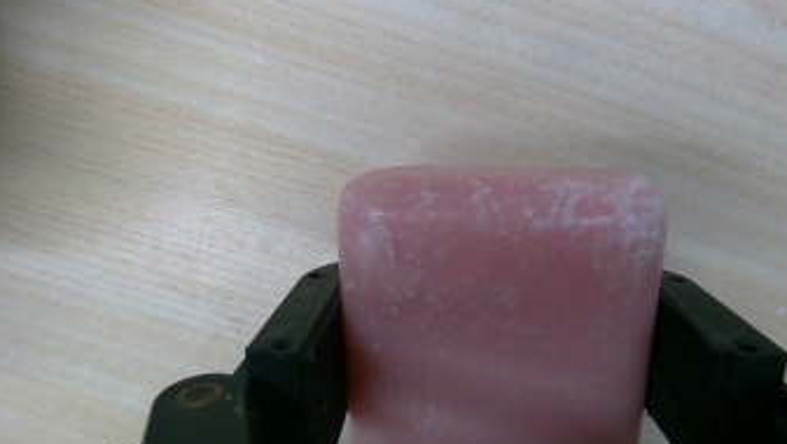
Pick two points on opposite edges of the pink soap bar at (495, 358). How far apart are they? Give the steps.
Physical size ≈ 4.4 cm
Opposite edges: (349, 358), (645, 358)
Apparent size = 645 - 349 = 296 px
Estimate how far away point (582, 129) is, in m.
0.109
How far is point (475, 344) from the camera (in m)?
0.071
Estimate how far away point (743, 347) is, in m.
0.068
